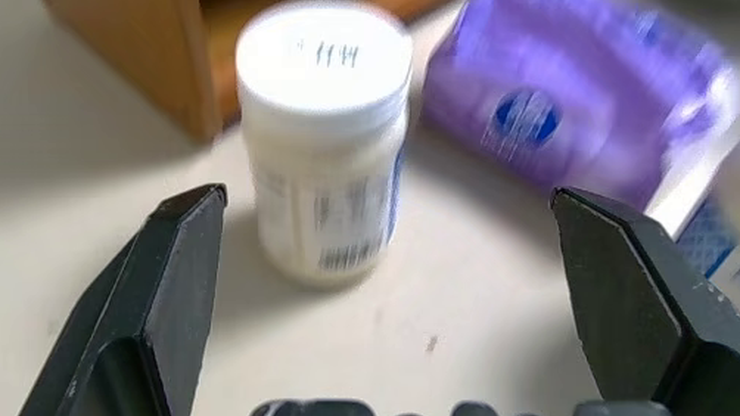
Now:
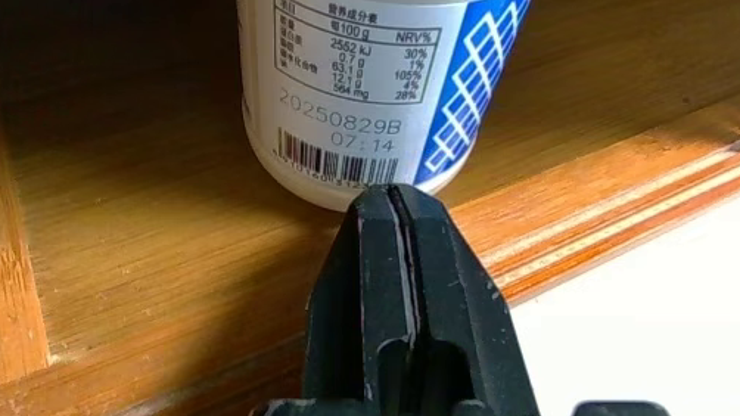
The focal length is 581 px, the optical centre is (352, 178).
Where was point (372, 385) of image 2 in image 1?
on the gripper
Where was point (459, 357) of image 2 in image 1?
on the gripper
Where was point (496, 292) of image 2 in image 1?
on the gripper
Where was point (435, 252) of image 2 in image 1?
on the gripper
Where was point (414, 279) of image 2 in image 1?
on the gripper
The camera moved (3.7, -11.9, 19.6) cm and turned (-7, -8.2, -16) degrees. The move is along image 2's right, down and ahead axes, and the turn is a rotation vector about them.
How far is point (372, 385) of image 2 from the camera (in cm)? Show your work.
Same point in image 1: it moves with the camera, so can't triangulate
Depth by eye ≈ 6.5 cm
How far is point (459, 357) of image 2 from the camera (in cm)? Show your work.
Same point in image 1: it moves with the camera, so can't triangulate
Depth by eye ≈ 6.9 cm
